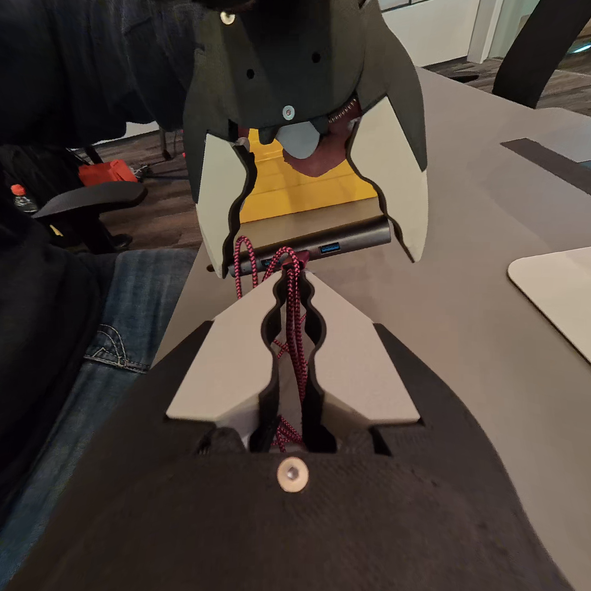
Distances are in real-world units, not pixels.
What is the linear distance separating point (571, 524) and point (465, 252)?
0.26m

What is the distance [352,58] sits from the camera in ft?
0.37

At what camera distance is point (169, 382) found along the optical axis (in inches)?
2.79

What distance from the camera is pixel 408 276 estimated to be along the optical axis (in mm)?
314

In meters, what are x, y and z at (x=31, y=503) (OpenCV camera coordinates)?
(-0.255, 0.201, 0.240)

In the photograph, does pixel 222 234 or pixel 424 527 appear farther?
pixel 222 234

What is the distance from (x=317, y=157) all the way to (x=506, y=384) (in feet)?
0.77

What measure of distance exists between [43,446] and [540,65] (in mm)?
1471

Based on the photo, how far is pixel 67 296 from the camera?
11.91 inches

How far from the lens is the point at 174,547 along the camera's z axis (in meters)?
0.04

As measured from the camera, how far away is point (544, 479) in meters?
0.17

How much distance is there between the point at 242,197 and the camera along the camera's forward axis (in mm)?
154

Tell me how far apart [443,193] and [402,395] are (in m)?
0.46

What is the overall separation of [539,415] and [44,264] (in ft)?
1.63

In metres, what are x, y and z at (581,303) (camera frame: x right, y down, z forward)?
(0.271, 0.008, 0.247)

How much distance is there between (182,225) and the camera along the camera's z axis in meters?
2.05

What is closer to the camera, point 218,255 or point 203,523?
point 203,523

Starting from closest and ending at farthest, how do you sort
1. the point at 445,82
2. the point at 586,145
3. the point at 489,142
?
1. the point at 586,145
2. the point at 489,142
3. the point at 445,82

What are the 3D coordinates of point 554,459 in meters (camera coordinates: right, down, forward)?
(0.176, 0.112, 0.176)

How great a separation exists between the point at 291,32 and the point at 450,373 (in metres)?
0.26

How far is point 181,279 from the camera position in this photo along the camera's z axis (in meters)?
0.41

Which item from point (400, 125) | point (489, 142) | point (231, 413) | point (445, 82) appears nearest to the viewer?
point (231, 413)

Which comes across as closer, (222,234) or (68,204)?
(222,234)
